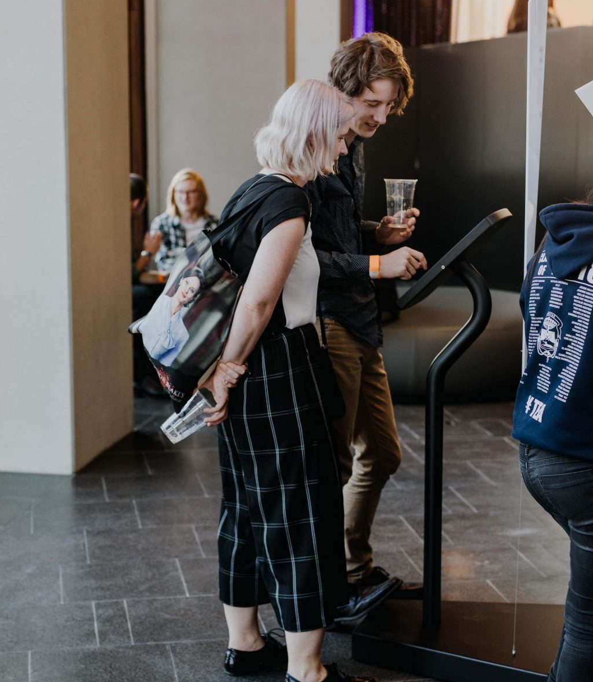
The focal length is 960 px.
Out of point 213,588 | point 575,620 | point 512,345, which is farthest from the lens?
point 512,345

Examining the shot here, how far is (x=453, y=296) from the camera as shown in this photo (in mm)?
5776

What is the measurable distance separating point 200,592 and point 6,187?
6.88 feet

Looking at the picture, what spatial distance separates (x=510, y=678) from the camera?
2.42m

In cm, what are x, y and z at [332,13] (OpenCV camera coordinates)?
(15, -137, 397)

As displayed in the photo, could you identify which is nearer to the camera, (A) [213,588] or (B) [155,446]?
(A) [213,588]

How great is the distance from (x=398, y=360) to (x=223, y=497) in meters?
3.48

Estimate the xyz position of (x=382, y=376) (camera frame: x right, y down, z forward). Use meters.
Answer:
(0.25, 0.10, 2.74)

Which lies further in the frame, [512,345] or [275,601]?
[512,345]

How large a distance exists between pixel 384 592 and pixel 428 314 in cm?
314

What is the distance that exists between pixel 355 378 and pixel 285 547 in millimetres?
540

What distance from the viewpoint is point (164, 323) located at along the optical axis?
2.16 metres

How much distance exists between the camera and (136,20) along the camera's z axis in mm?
7814

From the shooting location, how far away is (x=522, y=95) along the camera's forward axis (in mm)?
3454

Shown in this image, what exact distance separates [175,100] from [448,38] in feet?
7.66

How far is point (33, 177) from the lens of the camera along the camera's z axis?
4178mm

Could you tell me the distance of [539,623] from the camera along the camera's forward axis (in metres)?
2.60

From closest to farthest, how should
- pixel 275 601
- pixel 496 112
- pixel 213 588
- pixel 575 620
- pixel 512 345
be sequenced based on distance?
pixel 575 620 → pixel 275 601 → pixel 213 588 → pixel 496 112 → pixel 512 345

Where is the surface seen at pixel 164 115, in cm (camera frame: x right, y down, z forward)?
(-111, -190, 802)

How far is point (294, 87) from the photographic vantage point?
2.14m

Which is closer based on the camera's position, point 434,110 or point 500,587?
point 500,587

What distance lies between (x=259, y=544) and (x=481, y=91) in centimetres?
272

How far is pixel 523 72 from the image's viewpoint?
3663 mm
